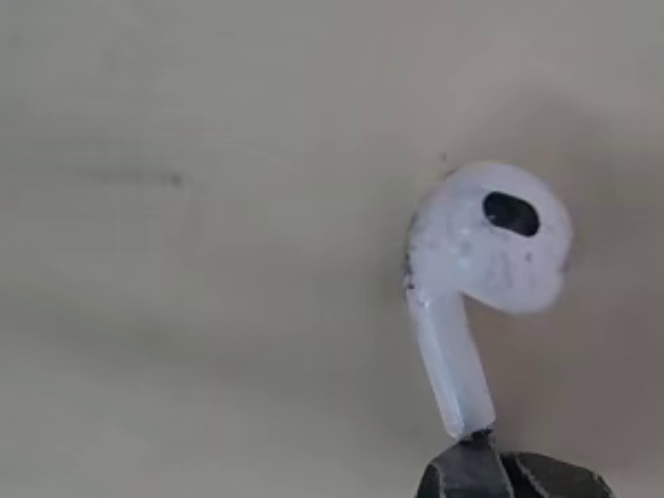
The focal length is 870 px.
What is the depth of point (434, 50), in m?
0.090
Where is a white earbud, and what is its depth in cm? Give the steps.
Pixel: (487, 238)
Endpoints: (427, 372), (528, 173)
Apparent size = sqrt((528 - 427)**2 + (372 - 173)**2) = 223 px
Physical size ~ 2.4 cm
Depth = focal length * physical size / apparent size = 870 * 2.4 / 223 = 9.4 cm
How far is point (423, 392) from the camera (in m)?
0.098
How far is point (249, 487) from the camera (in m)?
0.105
